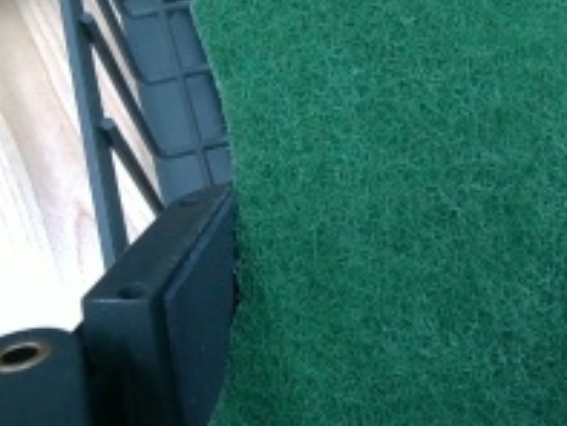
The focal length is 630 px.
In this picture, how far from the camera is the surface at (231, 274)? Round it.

9 cm

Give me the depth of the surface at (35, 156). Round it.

24 cm

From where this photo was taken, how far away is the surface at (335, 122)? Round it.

9 cm

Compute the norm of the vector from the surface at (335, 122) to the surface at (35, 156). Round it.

18 cm

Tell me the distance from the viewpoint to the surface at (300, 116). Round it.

9 cm

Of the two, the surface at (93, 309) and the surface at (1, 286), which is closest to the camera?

the surface at (93, 309)

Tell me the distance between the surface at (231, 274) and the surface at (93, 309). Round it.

2 cm

